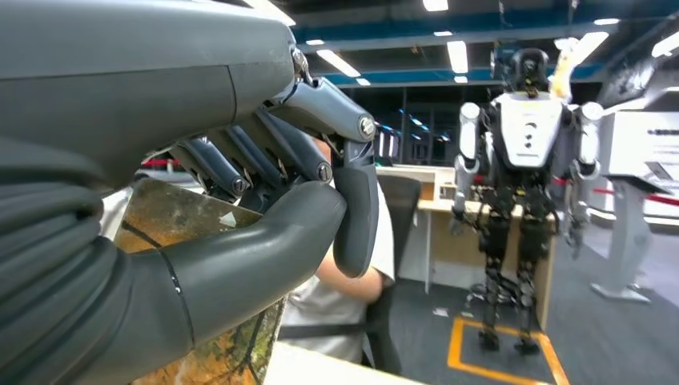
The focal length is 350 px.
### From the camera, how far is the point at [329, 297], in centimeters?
About 84.8 centimeters from the camera.

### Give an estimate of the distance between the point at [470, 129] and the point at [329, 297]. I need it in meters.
It's about 1.453 meters.

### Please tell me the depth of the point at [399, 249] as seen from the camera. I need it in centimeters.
It's 79.8 centimeters away.

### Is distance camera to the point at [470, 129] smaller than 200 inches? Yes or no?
Yes

